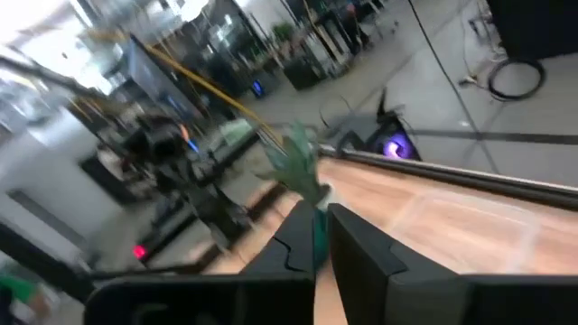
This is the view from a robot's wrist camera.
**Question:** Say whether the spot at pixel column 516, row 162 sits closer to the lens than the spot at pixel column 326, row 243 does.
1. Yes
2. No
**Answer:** 2

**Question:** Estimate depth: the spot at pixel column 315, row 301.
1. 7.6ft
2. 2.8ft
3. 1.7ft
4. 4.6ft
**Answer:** 3

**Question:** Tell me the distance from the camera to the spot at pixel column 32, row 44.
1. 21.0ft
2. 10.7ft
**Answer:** 2

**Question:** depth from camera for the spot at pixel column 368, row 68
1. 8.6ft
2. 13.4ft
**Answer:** 2

